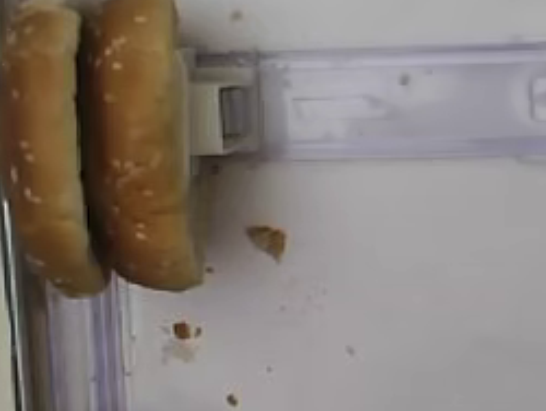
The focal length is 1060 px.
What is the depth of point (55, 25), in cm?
25.3
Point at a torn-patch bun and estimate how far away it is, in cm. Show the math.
Position in the image: (38, 64)
Edges: (28, 0), (58, 289)
Span in the image = √((58 - 28)² + (289 - 0)²) = 291 px
Real span ≈ 7.2 cm
Distance = focal length · real span / span in the image = 1060 · 7.2 / 291 = 26.2 cm
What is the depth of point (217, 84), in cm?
29.5
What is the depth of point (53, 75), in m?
0.25
